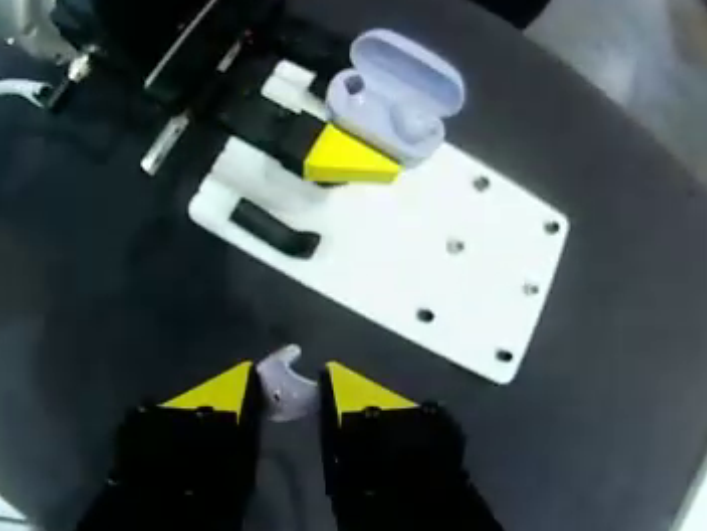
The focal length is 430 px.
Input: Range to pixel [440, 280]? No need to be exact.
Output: 33 cm
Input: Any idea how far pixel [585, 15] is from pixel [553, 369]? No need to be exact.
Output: 161 cm
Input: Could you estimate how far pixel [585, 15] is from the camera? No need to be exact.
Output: 130 cm
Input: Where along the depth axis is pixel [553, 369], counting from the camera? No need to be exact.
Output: 35 cm
